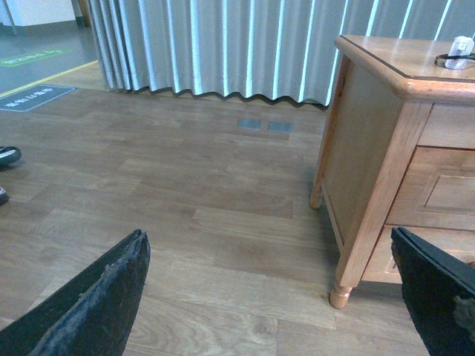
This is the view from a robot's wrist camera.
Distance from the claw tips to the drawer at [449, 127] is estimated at 43 centimetres.
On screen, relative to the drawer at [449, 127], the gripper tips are lower.
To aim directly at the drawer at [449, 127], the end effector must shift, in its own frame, down.
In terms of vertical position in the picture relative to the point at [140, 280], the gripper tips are further up.
